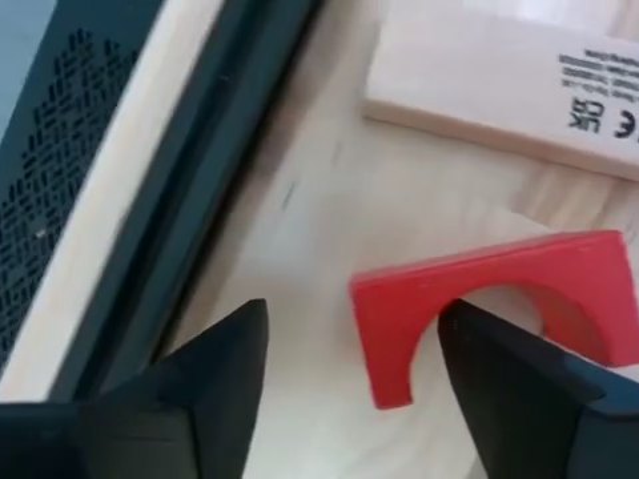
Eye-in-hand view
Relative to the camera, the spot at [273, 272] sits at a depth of 12 centimeters.
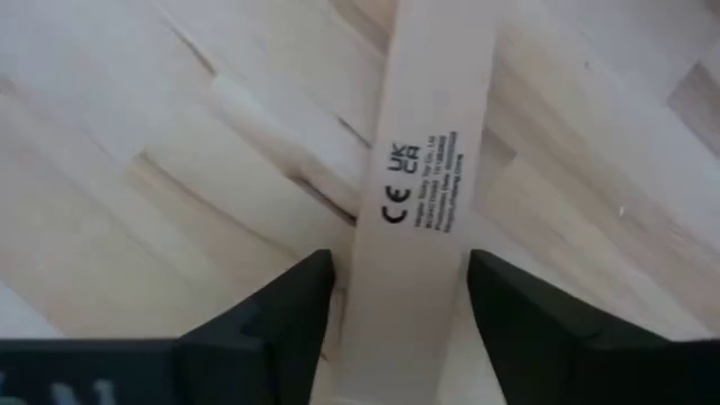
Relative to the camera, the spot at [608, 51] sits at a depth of 10 centimeters.
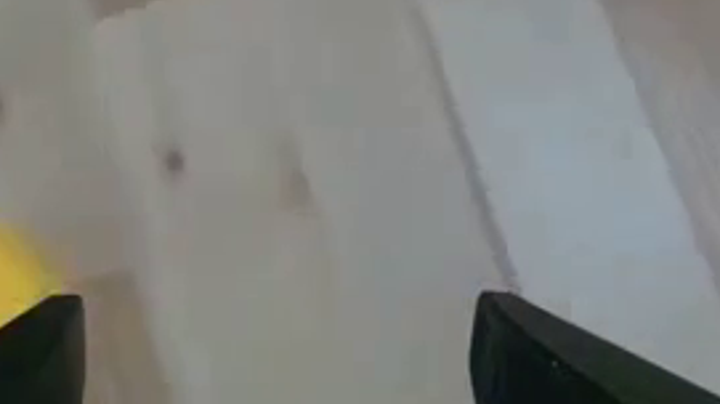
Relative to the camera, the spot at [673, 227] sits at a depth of 23 centimeters.
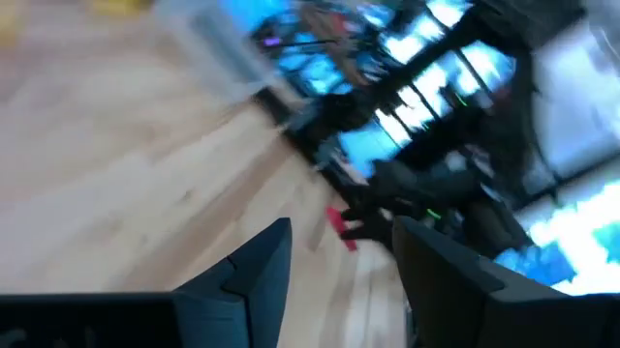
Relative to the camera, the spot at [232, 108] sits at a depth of 55 centimeters.
